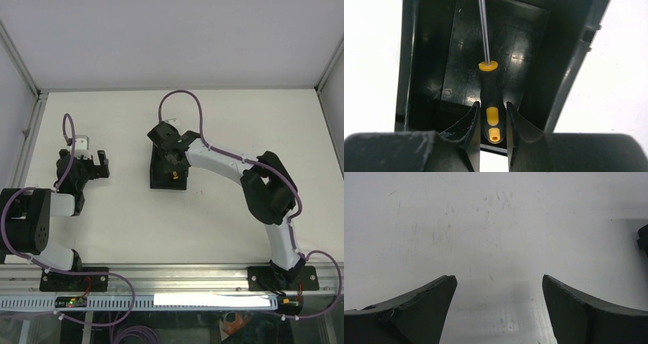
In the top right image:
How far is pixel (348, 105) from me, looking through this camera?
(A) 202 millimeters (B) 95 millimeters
(A)

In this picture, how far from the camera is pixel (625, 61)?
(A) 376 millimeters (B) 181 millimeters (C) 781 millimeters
(B)

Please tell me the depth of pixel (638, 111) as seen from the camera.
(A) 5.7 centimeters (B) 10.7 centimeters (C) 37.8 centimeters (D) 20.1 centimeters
(D)

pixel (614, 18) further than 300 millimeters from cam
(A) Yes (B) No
(B)

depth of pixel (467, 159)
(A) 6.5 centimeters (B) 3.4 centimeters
(A)

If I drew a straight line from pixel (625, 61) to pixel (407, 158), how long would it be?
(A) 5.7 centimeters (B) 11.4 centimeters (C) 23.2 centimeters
(C)

